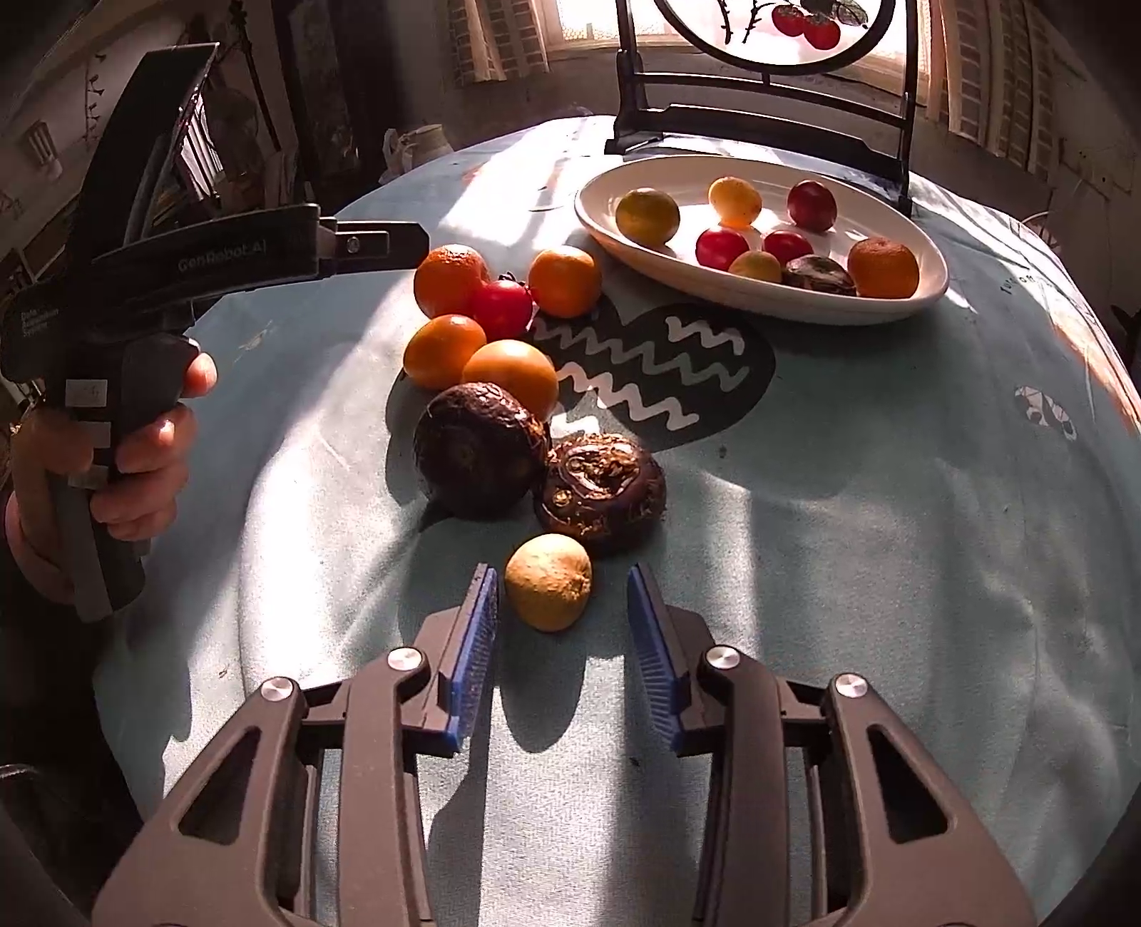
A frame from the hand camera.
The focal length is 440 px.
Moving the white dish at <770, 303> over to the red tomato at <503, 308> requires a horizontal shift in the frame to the left.
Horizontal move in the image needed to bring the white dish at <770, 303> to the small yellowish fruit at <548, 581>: left.
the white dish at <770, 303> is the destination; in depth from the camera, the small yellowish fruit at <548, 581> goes farther
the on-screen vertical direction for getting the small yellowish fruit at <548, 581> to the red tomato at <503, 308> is up
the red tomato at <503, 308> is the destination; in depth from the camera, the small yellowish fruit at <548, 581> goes farther
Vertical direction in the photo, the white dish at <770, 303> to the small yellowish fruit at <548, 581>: down.
